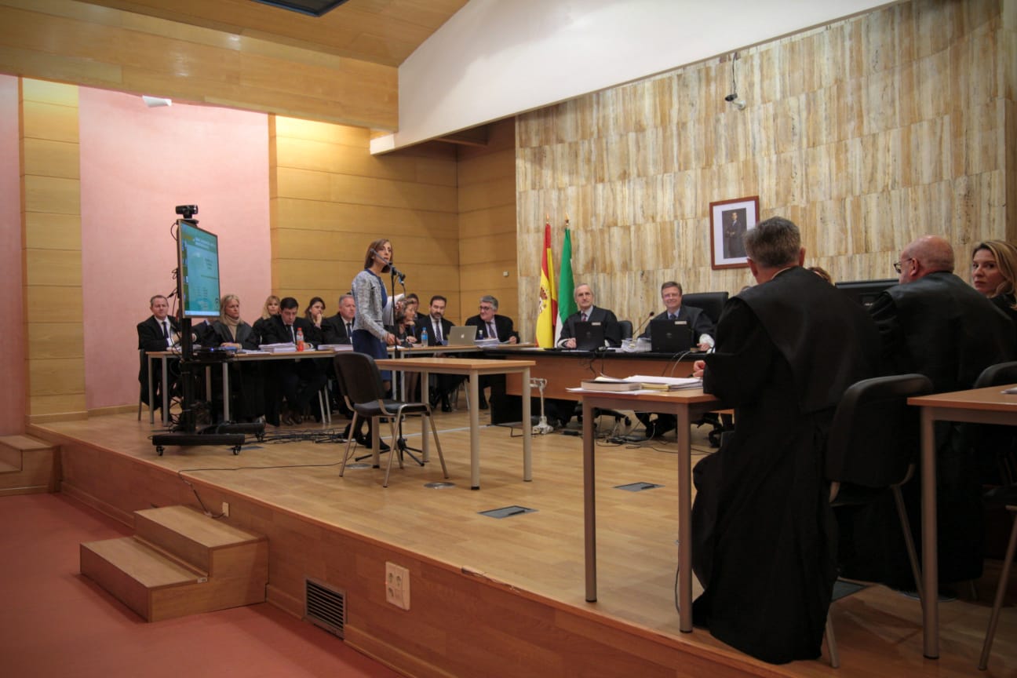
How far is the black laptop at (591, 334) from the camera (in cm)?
624.2
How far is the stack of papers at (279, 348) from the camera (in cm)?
692.2
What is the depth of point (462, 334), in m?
7.49
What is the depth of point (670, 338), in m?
5.78
